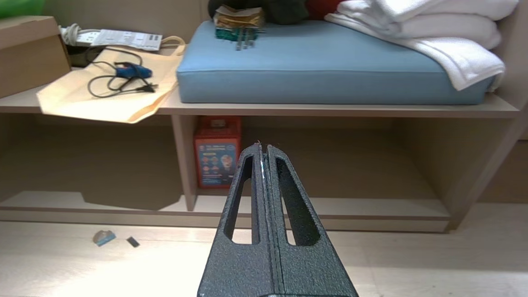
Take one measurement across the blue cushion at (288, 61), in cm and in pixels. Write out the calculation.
Actual span ≈ 56.2 cm
Edges: (182, 61), (437, 63)
Span in pixels = √((437 − 182)² + (63 − 61)²) = 255 px
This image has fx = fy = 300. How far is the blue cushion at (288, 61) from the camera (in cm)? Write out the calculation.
Distance from the camera = focal length × actual span ÷ span in pixels = 300 × 56.2 ÷ 255 = 66.1 cm
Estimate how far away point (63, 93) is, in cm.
70.1
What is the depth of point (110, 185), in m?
0.982
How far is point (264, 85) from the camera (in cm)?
68.7
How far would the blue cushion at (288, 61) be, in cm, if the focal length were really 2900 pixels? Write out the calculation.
Distance from the camera = focal length × actual span ÷ span in pixels = 2900 × 56.2 ÷ 255 = 639.1 cm
